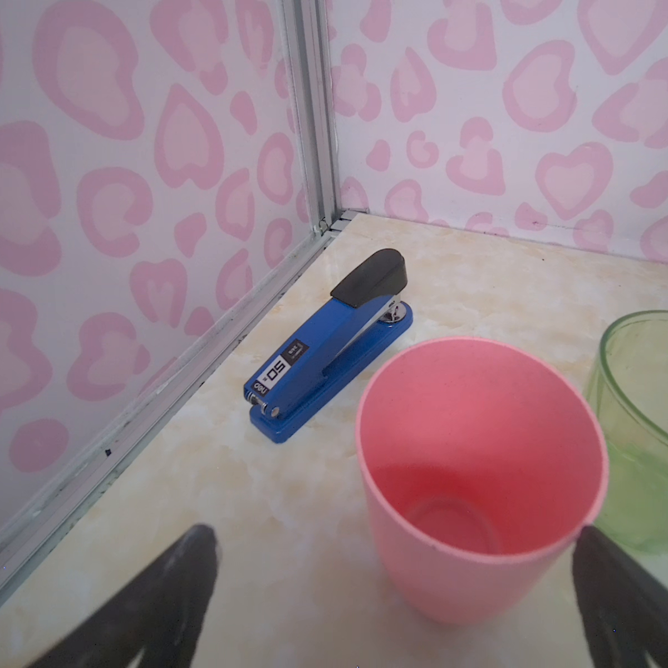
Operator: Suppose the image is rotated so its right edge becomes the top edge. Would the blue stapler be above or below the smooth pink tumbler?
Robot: Below
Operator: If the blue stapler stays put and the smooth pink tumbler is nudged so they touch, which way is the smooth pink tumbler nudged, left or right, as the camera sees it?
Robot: Left
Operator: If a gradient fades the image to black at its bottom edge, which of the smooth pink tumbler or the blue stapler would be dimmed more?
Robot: The smooth pink tumbler
